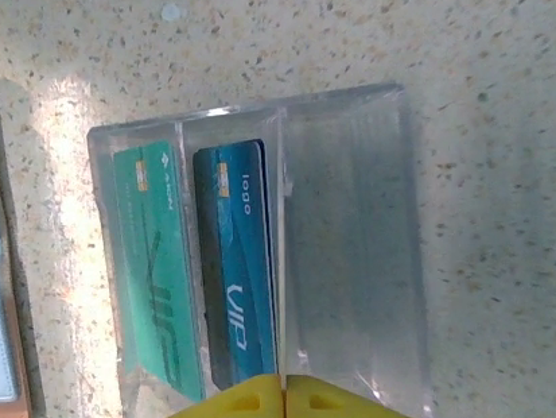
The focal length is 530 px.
Does the claw lie to the right of the blue card seen at (238,267) here?
Yes.

Relative to the blue card seen at (238,267), where is the green card seen at (159,283) along the camera's left/right, up/down and forward/back axes? [cm] Positive means left and down and forward.
2.9, 0.8, 1.7

